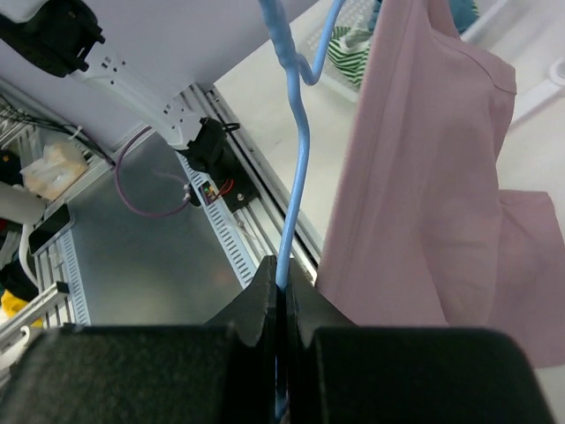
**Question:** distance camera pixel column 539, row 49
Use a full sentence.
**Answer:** In camera coordinates, pixel column 539, row 49 has a depth of 58.6 cm.

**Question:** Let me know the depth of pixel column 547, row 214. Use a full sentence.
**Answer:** Measured from the camera, pixel column 547, row 214 is 48.4 cm away.

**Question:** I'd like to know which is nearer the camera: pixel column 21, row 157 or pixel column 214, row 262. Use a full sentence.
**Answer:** Of pixel column 21, row 157 and pixel column 214, row 262, the one in front from the camera's view is pixel column 214, row 262.

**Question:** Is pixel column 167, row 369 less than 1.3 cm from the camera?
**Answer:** No.

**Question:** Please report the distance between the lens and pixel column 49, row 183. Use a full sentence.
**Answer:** From the viewpoint of this photo, pixel column 49, row 183 is 88.8 cm away.

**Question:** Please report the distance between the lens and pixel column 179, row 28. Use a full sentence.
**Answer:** From the lens, pixel column 179, row 28 is about 77.4 cm away.

